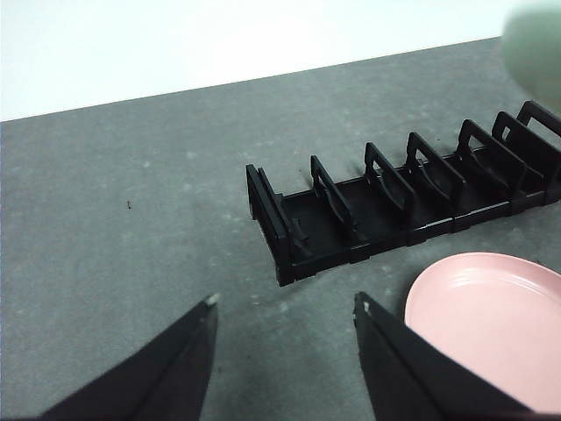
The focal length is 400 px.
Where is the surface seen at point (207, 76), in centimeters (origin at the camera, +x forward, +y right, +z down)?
(73.1, -14.6, -24.6)

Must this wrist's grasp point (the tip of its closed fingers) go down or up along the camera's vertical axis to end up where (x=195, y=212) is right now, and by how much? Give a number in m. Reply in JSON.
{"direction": "up", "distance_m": 0.028}

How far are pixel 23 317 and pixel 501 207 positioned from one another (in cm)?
54.3

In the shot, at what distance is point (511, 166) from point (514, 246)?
3.64 inches

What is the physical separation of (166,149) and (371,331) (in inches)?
21.88

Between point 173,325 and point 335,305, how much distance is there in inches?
12.81

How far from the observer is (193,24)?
664mm

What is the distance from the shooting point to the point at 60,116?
673 millimetres

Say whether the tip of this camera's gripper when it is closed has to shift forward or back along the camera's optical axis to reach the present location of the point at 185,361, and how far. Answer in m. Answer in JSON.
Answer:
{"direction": "back", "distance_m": 0.031}

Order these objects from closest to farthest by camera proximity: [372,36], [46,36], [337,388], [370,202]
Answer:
[337,388]
[370,202]
[46,36]
[372,36]

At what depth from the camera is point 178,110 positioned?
2.228ft

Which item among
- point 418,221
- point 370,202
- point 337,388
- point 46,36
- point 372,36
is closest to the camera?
point 337,388

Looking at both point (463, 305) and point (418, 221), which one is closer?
point (463, 305)

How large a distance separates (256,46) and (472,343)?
1.945 feet

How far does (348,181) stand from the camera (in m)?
0.518

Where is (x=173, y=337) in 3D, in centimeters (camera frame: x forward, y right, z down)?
(9.5, -2.7, 3.0)

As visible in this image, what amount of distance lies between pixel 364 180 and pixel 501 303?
21.2cm

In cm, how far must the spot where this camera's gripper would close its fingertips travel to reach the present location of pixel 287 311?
29.1

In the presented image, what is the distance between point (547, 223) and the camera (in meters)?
0.487

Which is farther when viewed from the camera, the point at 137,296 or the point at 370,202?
the point at 370,202

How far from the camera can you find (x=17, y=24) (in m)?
0.584

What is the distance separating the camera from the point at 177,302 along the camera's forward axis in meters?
0.414

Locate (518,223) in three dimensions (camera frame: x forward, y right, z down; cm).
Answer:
(48.8, 28.2, 1.5)

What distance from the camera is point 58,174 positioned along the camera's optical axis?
0.564m

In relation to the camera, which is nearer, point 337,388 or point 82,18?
point 337,388

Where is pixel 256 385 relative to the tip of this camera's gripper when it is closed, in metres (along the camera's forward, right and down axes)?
(0.230, -0.028, 0.125)

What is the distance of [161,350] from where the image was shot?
0.089m
